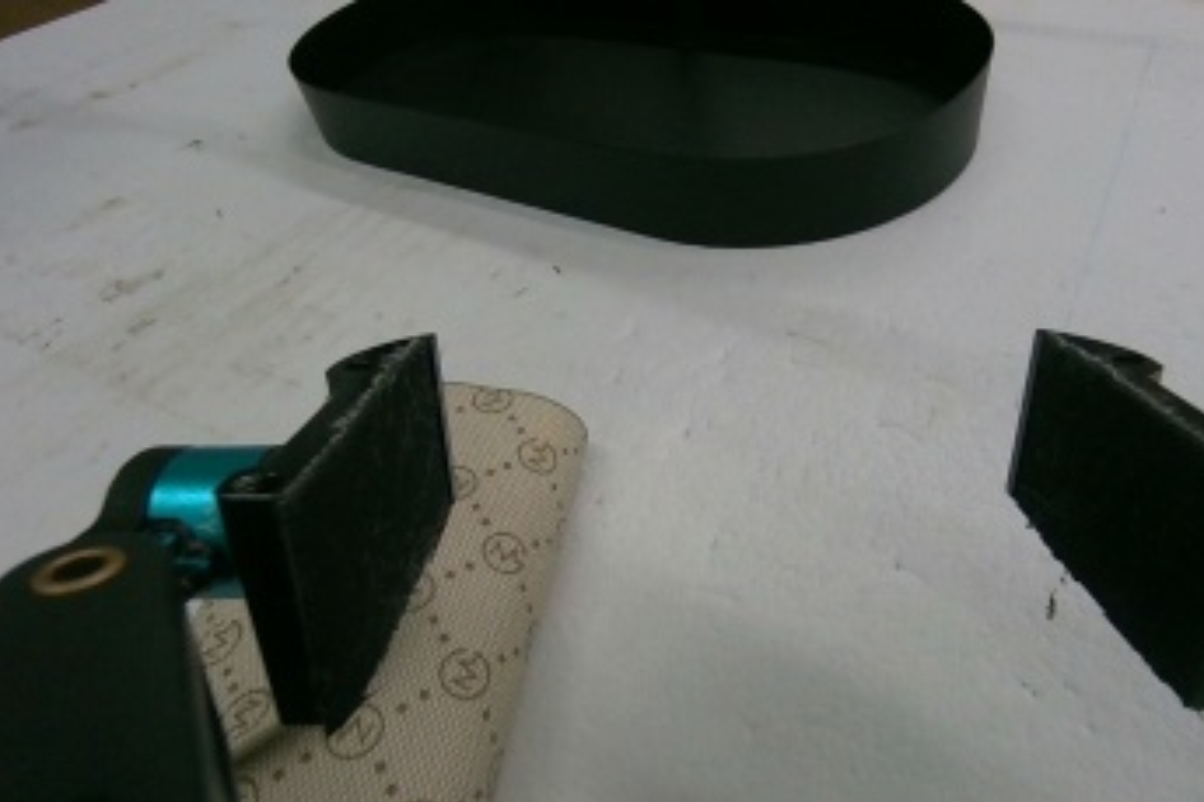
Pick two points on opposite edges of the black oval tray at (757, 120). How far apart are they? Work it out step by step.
Real size ≈ 24.5 cm
Opposite edges: (320, 122), (978, 122)
Size in the image = 978 − 320 = 658 px
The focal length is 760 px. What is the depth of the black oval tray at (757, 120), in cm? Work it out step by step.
Distance from the camera = focal length × real size ÷ size in the image = 760 × 24.5 ÷ 658 = 28.3 cm
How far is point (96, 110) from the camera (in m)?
0.392
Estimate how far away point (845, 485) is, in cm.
16.8
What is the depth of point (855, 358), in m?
0.195
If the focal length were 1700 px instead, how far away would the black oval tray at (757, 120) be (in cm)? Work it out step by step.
Distance from the camera = focal length × real size ÷ size in the image = 1700 × 24.5 ÷ 658 = 63.3 cm
